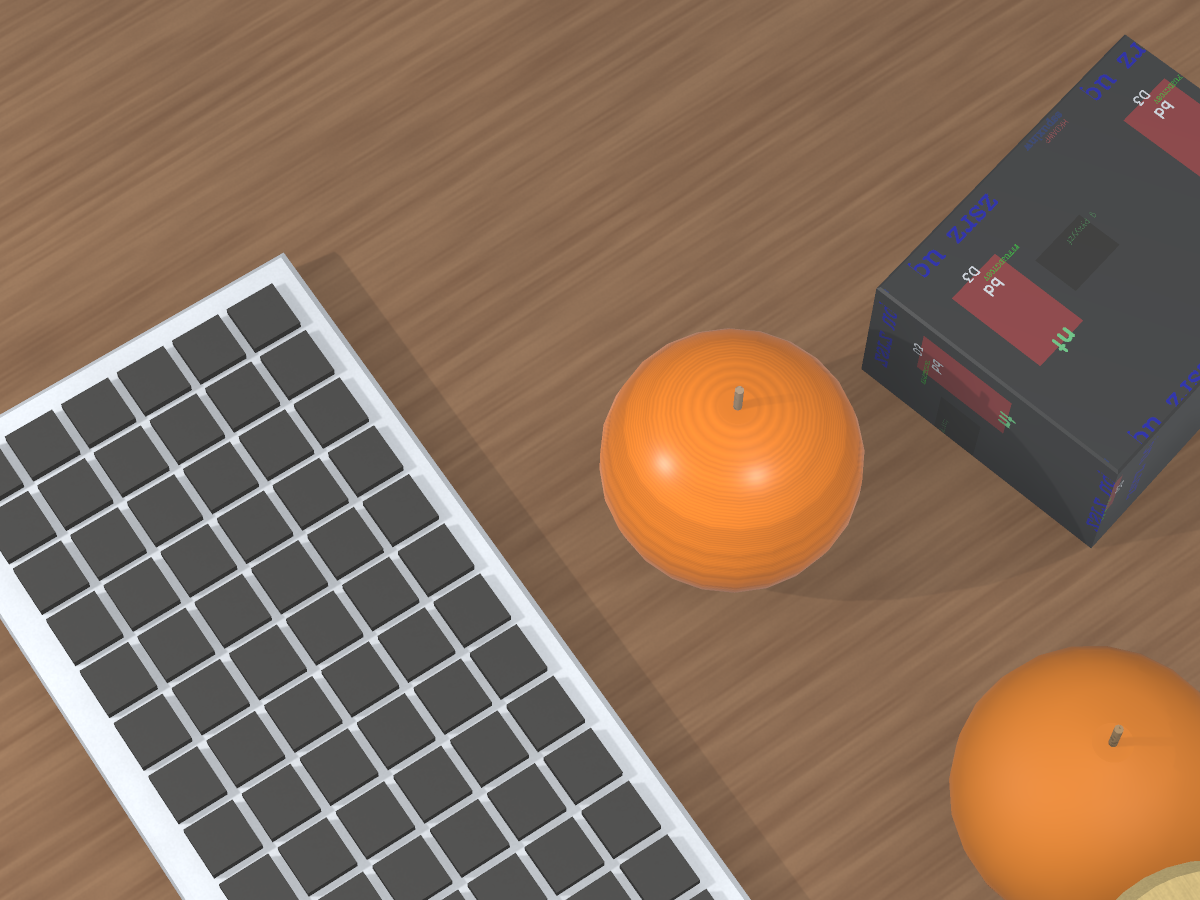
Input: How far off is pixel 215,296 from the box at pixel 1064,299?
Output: Roughly 25.3cm
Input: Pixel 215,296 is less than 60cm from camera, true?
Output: No
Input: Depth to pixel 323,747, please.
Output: Roughly 92.8cm
